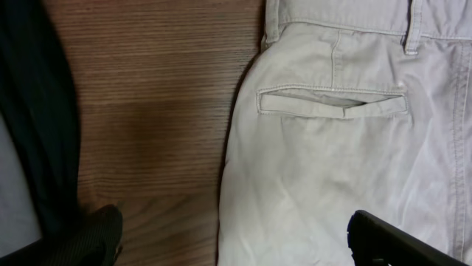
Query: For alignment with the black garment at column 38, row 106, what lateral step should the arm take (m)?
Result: Roughly 0.156 meters to the left.
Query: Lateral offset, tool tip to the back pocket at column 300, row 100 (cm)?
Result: 6.0 centimeters to the right.
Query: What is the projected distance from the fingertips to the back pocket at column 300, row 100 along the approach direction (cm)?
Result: 14.6 centimeters from the fingertips.
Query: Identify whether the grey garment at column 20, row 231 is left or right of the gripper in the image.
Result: Left, no doubt.
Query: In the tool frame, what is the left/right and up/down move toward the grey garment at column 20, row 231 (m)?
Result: It's 0.168 meters to the left and 0.077 meters down.
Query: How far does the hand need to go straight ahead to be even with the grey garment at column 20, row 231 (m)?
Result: Around 0.061 meters forward.
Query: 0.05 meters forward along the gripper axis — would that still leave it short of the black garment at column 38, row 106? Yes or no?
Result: Yes.
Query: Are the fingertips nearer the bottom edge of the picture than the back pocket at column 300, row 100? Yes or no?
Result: Yes.
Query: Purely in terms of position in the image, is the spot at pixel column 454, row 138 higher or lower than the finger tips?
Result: In the image, the spot at pixel column 454, row 138 appears higher than the finger tips.
